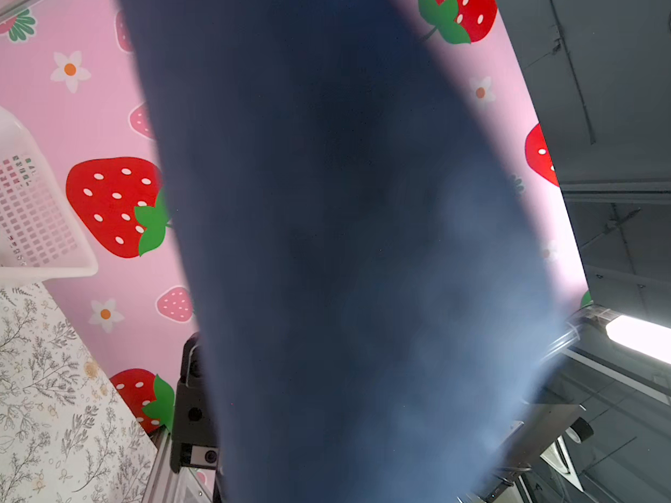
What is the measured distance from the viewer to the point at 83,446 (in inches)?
18.14

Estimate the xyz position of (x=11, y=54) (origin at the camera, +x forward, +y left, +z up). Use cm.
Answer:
(53.4, 53.5, 30.5)

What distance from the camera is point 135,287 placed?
2.080 feet

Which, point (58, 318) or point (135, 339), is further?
point (135, 339)

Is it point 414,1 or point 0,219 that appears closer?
point 0,219

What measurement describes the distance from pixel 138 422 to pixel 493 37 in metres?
0.971

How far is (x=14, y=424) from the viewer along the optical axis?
0.375 meters

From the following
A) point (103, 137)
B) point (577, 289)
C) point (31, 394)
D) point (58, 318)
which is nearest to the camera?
point (31, 394)

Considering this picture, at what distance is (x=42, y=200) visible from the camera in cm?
50.4

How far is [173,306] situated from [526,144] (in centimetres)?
75.3

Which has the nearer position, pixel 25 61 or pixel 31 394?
pixel 31 394

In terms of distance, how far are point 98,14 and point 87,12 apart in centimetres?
1.7

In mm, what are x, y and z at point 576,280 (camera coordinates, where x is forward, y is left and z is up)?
(852, -512, -58)

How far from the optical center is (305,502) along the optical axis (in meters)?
0.070

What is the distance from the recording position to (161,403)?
67.8 centimetres

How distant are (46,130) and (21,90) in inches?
2.70

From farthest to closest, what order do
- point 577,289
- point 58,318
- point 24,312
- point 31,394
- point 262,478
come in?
point 577,289 > point 58,318 > point 24,312 > point 31,394 > point 262,478

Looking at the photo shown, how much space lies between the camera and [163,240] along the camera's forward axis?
633 millimetres

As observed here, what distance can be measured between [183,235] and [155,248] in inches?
24.80

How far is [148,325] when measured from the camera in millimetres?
650

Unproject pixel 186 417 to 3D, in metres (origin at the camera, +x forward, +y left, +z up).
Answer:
(0.178, 0.077, -0.080)

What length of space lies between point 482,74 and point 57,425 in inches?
34.64

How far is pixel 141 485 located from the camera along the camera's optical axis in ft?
1.761
